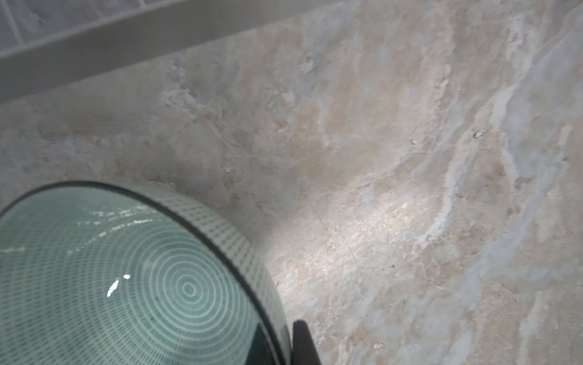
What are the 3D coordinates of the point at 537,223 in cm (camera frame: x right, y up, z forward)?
(13.6, -2.1, 15.4)

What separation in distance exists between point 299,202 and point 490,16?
12.3 centimetres

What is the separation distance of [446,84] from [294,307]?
0.440 ft

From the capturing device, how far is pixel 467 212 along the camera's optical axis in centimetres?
15.0

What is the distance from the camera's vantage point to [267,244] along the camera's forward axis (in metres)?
0.145

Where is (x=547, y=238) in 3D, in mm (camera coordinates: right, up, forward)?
(143, -29, 156)

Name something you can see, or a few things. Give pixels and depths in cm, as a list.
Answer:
- green bowl [113, 308]: 12.9 cm

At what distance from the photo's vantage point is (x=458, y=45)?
0.433 ft

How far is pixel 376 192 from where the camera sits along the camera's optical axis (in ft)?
0.472

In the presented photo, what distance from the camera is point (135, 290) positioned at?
13.4 centimetres

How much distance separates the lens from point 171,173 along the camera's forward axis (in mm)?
134

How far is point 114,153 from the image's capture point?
0.131 m

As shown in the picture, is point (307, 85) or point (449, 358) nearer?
point (307, 85)

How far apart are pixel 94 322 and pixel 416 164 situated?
0.169m

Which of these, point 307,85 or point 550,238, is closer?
point 307,85

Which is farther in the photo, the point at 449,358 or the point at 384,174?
the point at 449,358

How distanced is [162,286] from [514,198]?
190 mm

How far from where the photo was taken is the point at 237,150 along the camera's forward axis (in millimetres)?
134
